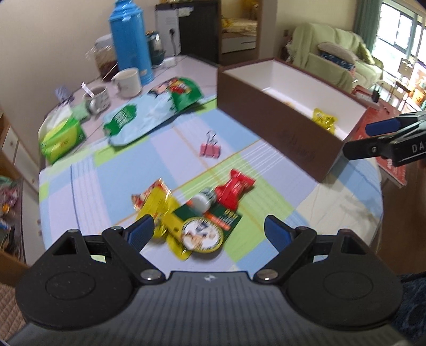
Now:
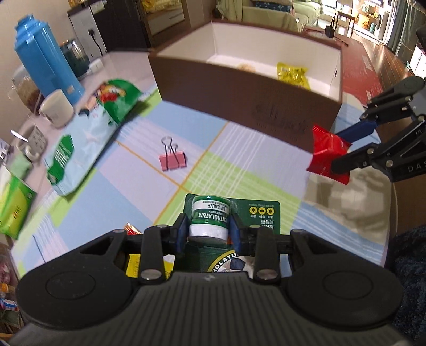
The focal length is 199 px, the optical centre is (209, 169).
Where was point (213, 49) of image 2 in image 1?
[269, 82]
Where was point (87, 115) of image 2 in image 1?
[155, 96]
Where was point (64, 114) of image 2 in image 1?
[133, 88]
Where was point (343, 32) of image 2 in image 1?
[396, 103]
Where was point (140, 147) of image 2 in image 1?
[188, 134]
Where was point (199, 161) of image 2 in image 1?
[228, 158]
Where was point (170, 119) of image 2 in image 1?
[218, 123]
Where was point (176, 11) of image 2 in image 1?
[249, 38]
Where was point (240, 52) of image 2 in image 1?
[289, 92]
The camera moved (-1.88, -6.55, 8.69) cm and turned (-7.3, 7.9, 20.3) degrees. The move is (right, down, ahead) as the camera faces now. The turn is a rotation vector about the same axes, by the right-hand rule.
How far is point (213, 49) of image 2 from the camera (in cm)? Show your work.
Match in image 1: (269, 82)
Lens distortion: too large to triangulate
Estimated depth ≈ 49.2 cm
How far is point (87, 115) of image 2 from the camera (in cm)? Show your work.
Match in image 1: (155, 96)
Lens distortion: too large to triangulate
Estimated depth ≈ 34.7 cm
